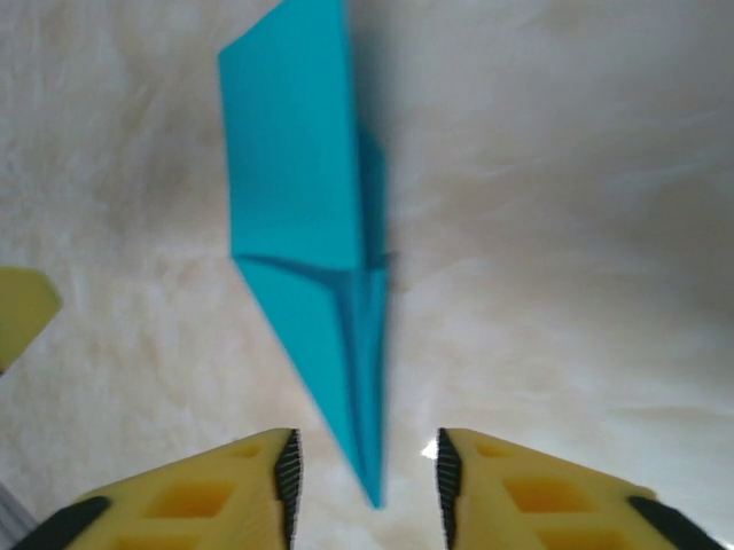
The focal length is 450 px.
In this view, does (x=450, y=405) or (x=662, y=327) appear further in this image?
(x=450, y=405)

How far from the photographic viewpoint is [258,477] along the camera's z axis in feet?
0.234

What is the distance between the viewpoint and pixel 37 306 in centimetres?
14.5

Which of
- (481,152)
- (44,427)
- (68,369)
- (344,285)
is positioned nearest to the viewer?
(481,152)

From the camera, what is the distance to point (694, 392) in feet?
0.389

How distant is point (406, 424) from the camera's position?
6.81 inches

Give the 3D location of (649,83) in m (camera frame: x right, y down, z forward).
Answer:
(0.076, -0.053, 0.120)

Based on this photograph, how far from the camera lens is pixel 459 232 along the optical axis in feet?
0.509

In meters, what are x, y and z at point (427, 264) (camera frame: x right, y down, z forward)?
(0.022, -0.006, 0.163)

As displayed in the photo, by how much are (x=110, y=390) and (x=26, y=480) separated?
0.224m

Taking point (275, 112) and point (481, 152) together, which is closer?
point (481, 152)

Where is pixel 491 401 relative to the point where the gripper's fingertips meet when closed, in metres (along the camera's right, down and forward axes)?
(0.041, 0.006, 0.059)

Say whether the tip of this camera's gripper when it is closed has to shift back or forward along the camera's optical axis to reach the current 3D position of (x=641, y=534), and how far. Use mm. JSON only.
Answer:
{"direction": "back", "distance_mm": 37}

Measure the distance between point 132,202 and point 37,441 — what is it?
0.286 m

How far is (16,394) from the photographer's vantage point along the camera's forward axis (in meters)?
0.440

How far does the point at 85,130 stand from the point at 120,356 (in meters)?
0.163

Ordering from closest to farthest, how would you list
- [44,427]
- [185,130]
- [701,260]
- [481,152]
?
[701,260]
[481,152]
[185,130]
[44,427]

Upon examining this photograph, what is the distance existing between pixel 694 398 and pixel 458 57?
0.125 meters

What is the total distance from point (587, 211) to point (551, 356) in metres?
0.045

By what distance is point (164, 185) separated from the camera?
26.1cm

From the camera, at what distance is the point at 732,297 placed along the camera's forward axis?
0.113m

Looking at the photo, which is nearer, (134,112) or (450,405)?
(450,405)

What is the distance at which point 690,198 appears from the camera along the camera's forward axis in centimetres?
11.6

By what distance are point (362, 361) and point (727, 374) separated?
0.109m

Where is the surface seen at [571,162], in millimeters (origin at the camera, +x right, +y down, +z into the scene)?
(61, -35, 133)

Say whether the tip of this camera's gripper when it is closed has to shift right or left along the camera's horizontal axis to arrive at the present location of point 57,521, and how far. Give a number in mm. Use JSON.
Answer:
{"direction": "left", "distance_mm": 42}

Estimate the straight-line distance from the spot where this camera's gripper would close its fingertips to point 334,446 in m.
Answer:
0.110
